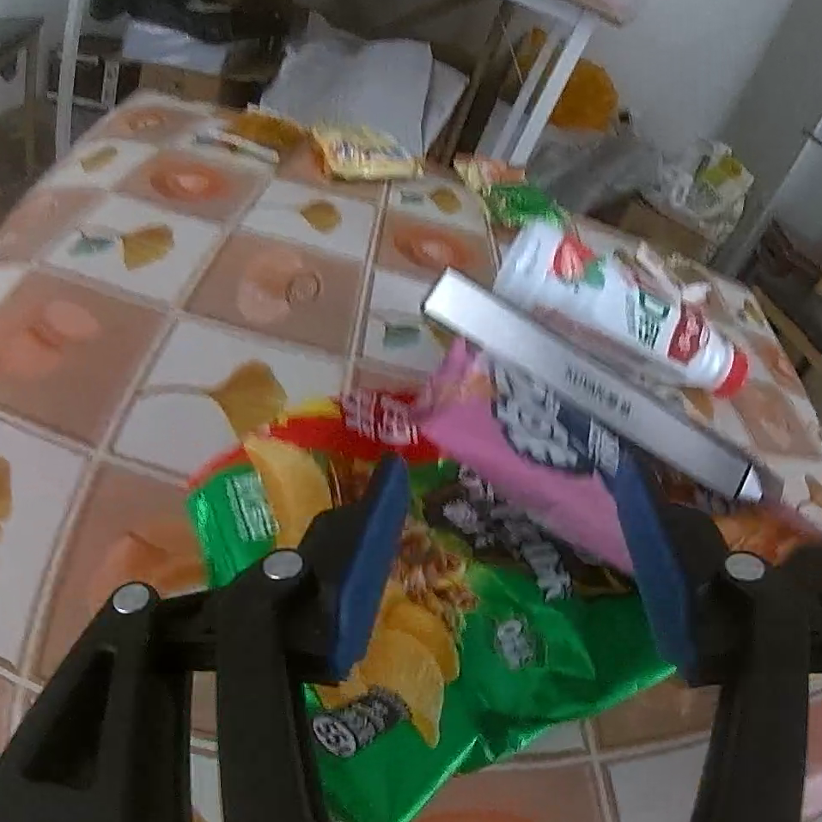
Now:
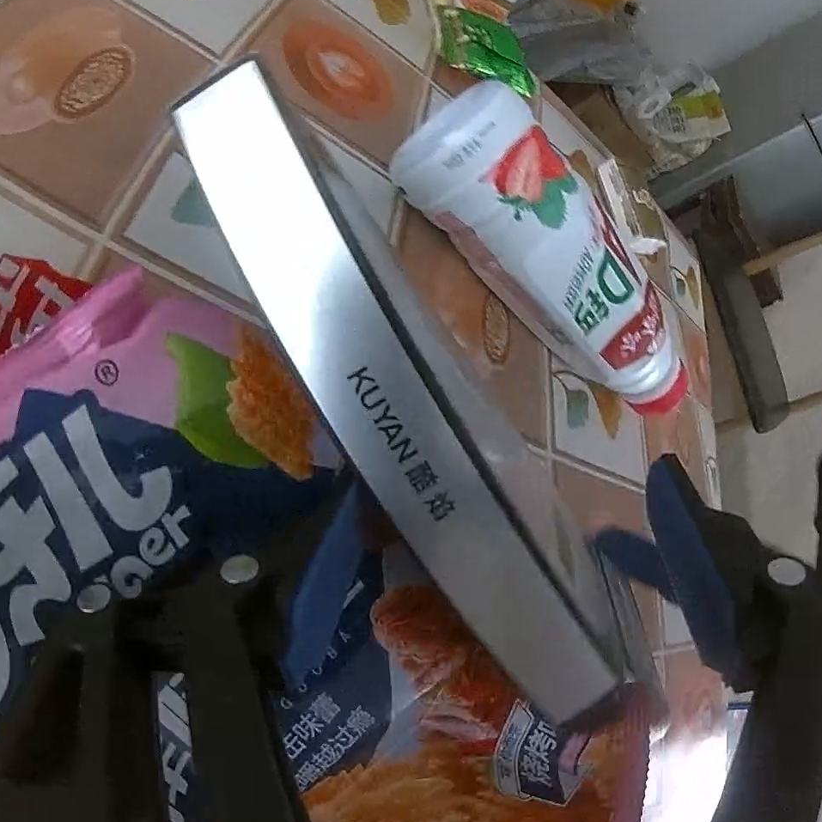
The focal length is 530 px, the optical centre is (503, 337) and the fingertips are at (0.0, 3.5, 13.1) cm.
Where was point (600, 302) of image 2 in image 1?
[651, 323]
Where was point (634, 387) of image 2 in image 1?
[706, 377]
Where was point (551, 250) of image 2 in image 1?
[605, 301]
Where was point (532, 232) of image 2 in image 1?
[589, 295]
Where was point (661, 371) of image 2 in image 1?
[720, 358]
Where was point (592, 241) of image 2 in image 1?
[627, 286]
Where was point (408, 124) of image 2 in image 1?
[492, 267]
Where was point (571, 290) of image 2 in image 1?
[629, 322]
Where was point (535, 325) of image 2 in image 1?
[622, 358]
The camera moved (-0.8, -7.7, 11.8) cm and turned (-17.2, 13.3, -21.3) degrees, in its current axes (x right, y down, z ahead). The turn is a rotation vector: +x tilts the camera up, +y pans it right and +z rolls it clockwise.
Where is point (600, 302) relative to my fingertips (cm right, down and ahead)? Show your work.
Match in image 1: (651, 323)
Lens distortion: small
With the camera's turn undone = (651, 323) rotated by (17.2, -13.3, 21.3) degrees = (554, 198)
Shift in y = 198 − 302 = -104 px
Pixels from centre = 198 − 337 = -139 px
Depth = (focal length × move down − pixels from centre × move ahead) ÷ shift = (530 × (-7.7) − (-139) × 11.8) ÷ (-104) = (-4081 − (-1640.2)) ÷ (-104) = -2440.8 ÷ (-104) = 23.5 cm
Right of the camera = (x − centre x) × depth ÷ focal length = (600 − 503) × 23.5 ÷ 530 = 4.3 cm
Down from the camera = (y − centre y) × depth ÷ focal length = (302 − 337) × 23.5 ÷ 530 = -1.6 cm
From the fingertips = (right, down, depth) − fingertips = (4.3, -1.6, 23.5) − (0.0, 3.5, 13.1) = (4.3, -5.1, 10.4) cm
Would closing now pinch that exact spot? no
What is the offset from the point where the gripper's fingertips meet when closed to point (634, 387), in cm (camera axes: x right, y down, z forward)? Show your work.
Match in image 1: (706, 377)
Lens distortion: small
With the camera's turn undone = (706, 377) rotated by (17.2, -13.3, 21.3) degrees = (579, 267)
Shift in y = 267 − 387 = -120 px
Pixels from centre = 267 − 337 = -70 px
Depth = (focal length × move down − pixels from centre × move ahead) ÷ shift = (530 × (-7.7) − (-70) × 11.8) ÷ (-120) = (-4081 − (-826)) ÷ (-120) = -3255 ÷ (-120) = 27.1 cm
Right of the camera = (x − centre x) × depth ÷ focal length = (634 − 503) × 27.1 ÷ 530 = 6.7 cm
Down from the camera = (y − centre y) × depth ÷ focal length = (387 − 337) × 27.1 ÷ 530 = 2.6 cm
From the fingertips = (right, down, depth) − fingertips = (6.7, 2.6, 27.1) − (0.0, 3.5, 13.1) = (6.7, -0.9, 14.0) cm
Would closing now pinch that exact spot? no
